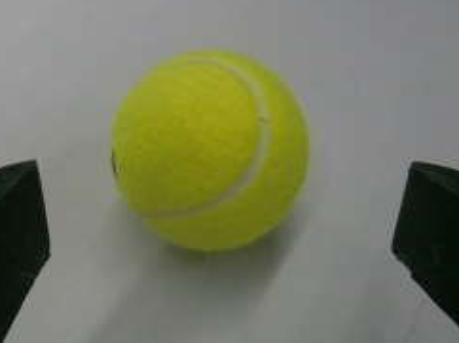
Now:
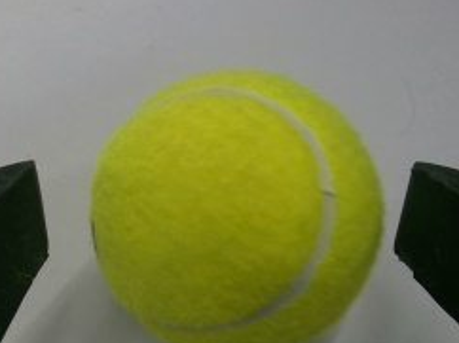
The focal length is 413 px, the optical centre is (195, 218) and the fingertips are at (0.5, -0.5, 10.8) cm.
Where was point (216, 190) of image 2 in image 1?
[193, 115]
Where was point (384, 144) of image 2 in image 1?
[331, 119]
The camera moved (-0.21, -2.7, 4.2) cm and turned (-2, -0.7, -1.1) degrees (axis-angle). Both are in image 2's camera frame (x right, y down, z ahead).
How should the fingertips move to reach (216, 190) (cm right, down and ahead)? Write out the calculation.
Same point in image 1: (193, 115)
Lens distortion: small
Corrected for the turn = (193, 115) rotated by (2, 0.7, 1.1) degrees = (200, 100)
Disparity in y = 100 − 190 = -90 px
Pixels from centre = 100 − 218 = -118 px
Depth = (focal length × move down − pixels from centre × move ahead) / disparity = (413 × (-2.7) − (-118) × 4.2) / (-90) = (-1115.1 − (-495.6)) / (-90) = -619.5 / (-90) = 6.9 cm
Right of the camera = (x − centre x) × depth / focal length = (216 − 195) × 6.9 / 413 = 0.4 cm
Down from the camera = (y − centre y) × depth / focal length = (190 − 218) × 6.9 / 413 = -0.5 cm
From the fingertips = (right, down, depth) − fingertips = (0.4, -0.5, 6.9) − (0.5, -0.5, 10.8) = (-0.1, 0.0, -3.9) cm
Between the fingers? maybe
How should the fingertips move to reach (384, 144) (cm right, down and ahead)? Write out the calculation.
Same point in image 1: (331, 119)
Lens distortion: small
Corrected for the turn = (331, 119) rotated by (2, 0.7, 1.1) degrees = (340, 106)
Disparity in x = 340 − 384 = -44 px
Pixels from centre = 340 − 195 = 145 px
Depth = (focal length × move right − pixels from centre × move ahead) / disparity = (413 × (-0.21) − 145 × 4.2) / (-44) = (-86.73 − 609) / (-44) = -695.73 / (-44) = 15.8 cm
Right of the camera = (x − centre x) × depth / focal length = (384 − 195) × 15.8 / 413 = 7.2 cm
Down from the camera = (y − centre y) × depth / focal length = (144 − 218) × 15.8 / 413 = -2.8 cm
From the fingertips = (right, down, depth) − fingertips = (7.2, -2.8, 15.8) − (0.5, -0.5, 10.8) = (6.7, -2.3, 5.0) cm
Between the fingers? no
